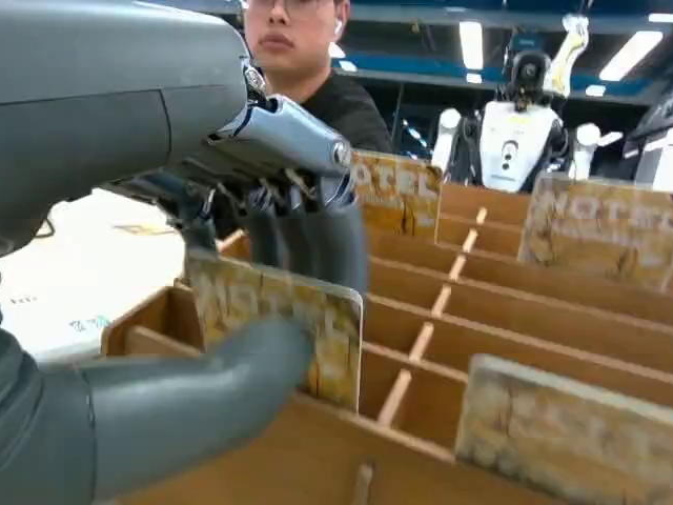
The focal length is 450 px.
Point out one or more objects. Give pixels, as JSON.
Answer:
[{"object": "yellowish patterned card", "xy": [288, 309]}, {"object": "rack", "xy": [534, 347]}]

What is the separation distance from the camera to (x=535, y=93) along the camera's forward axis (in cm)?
160.4

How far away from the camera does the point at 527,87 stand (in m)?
1.599

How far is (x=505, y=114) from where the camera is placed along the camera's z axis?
5.423 feet

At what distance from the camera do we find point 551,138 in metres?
1.647

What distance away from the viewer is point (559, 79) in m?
1.591
